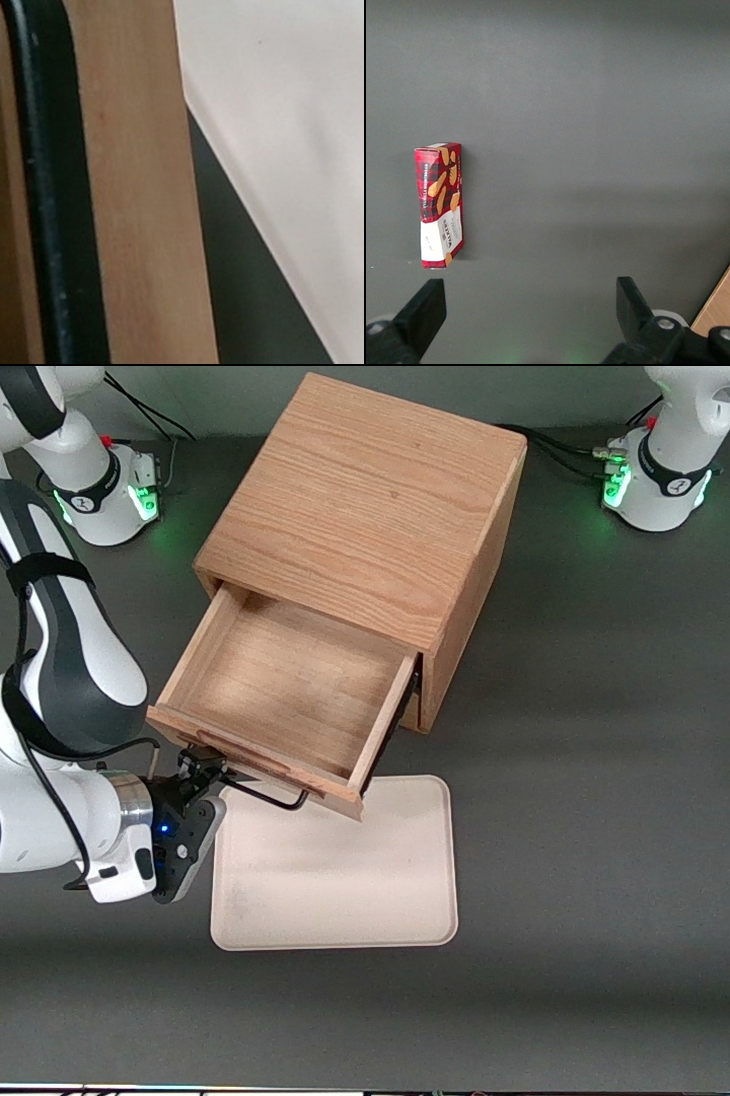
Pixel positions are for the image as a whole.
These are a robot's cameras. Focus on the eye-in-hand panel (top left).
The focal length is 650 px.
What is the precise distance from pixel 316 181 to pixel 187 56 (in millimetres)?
124

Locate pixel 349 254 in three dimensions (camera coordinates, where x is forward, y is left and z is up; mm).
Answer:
(375, -100, -44)

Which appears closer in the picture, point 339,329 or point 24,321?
point 24,321

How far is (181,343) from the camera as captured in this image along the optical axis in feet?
0.72

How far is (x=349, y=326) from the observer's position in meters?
0.38

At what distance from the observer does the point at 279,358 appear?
0.41 m

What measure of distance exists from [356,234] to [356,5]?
0.14 m

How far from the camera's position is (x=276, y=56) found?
39.9 centimetres

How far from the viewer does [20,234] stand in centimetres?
17.5

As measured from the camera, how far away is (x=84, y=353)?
13.9cm

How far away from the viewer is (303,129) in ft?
1.28

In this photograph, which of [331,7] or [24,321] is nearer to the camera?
[24,321]

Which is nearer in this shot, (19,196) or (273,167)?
(19,196)

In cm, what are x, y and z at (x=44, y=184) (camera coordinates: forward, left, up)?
(14.0, 2.7, -0.1)

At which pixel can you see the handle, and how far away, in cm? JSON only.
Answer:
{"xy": [60, 264], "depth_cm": 13.8}

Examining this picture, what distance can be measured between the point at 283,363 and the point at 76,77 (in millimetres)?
301

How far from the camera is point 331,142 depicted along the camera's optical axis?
380 mm

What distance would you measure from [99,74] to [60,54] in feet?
0.20
